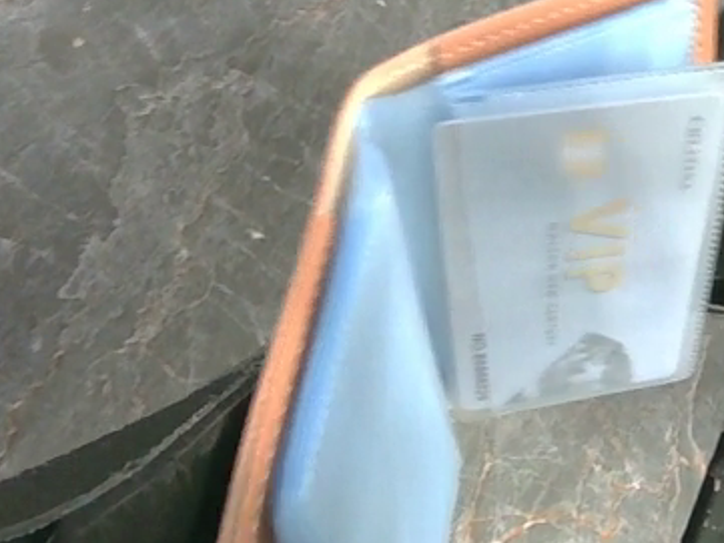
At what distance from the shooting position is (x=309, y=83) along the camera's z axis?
0.318 m

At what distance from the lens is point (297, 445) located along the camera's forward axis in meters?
0.094

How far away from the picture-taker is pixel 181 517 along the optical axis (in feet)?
0.313

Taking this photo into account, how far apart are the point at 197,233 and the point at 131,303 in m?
0.030

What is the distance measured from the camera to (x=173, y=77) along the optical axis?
11.42 inches

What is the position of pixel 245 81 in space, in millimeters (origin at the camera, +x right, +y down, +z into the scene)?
(-37, -64, 305)

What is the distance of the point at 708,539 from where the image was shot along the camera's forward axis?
14.79 inches

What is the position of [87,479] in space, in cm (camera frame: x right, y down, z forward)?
(-2.6, 2.0, 9.3)

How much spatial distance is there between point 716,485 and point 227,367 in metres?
0.246

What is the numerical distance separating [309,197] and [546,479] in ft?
0.461

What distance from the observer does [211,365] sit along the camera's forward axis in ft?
0.895

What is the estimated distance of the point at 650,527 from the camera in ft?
1.173

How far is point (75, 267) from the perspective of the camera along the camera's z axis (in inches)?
10.20

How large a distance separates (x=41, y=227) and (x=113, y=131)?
0.036 metres

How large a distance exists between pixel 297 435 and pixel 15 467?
166 millimetres

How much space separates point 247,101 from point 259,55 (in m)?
0.019

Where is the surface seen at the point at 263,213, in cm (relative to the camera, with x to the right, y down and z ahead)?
(-3.0, -1.9, 29.6)

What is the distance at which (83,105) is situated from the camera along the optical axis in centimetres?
27.2
